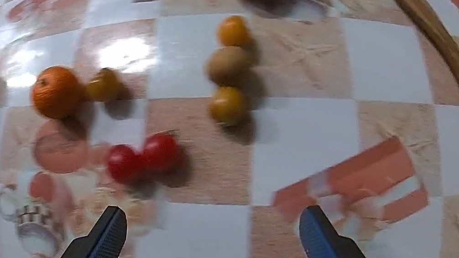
After the wrist spins the camera half a turn around its viewing axis, where would the small smooth yellow tomato at column 104, row 85 be relative to the yellow-orange round fruit at column 234, row 31: left or right?
a) right b) left
a) right
To correct an aim that landed on the small smooth yellow tomato at column 104, row 85 when the dull brown matte longan-like ball was the target, which way in the image should it move, left or right?
a) left b) right
b) right
In a y-up frame laid over the photo, is the y component of the offset vector from the yellow-orange round fruit at column 234, row 31 toward the small smooth yellow tomato at column 104, row 85 positive or negative?
a) negative b) positive
a) negative
